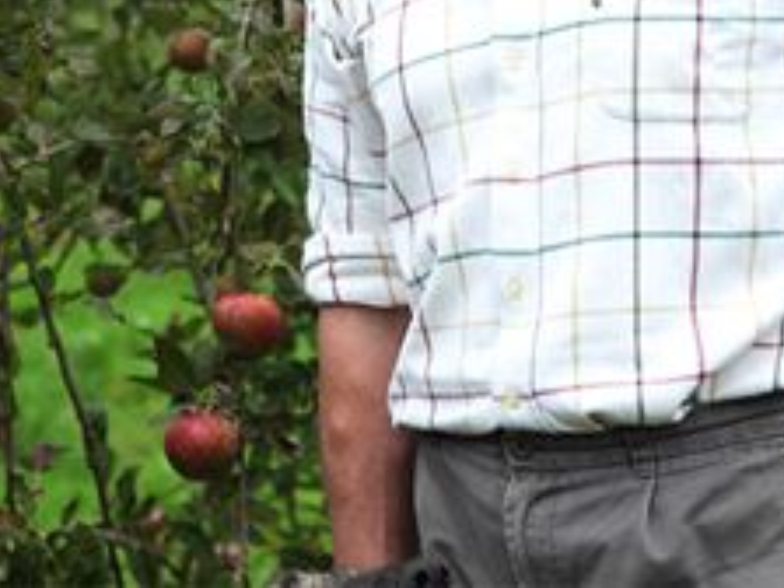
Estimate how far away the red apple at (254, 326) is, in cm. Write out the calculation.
Edge pixels: (212, 322), (288, 322)
True span ≈ 8.3 cm
Apparent span = 288 − 212 = 76 px
Focal length ≈ 2890 px
Distance from the camera = focal length × true span / apparent span = 2890 × 8.3 / 76 = 315.6 cm
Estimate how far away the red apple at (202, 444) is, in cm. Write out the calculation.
Edge pixels: (163, 444), (241, 444)
True span ≈ 8.5 cm
Apparent span = 241 − 163 = 78 px
Distance from the camera = focal length × true span / apparent span = 2890 × 8.5 / 78 = 314.9 cm
